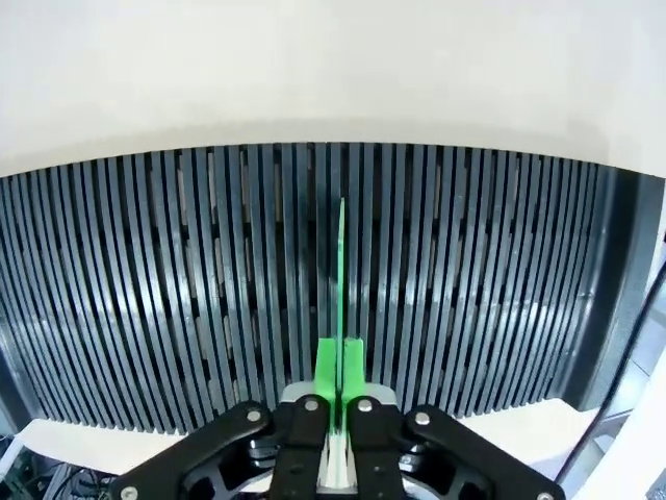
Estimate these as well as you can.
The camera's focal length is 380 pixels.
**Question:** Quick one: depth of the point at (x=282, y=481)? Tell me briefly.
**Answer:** I'd say 7.3 centimeters.

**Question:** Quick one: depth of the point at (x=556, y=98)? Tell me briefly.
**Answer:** I'd say 18.8 centimeters.

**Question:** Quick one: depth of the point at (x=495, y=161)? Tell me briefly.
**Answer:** I'd say 17.9 centimeters.

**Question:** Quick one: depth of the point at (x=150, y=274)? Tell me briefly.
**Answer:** I'd say 17.8 centimeters.

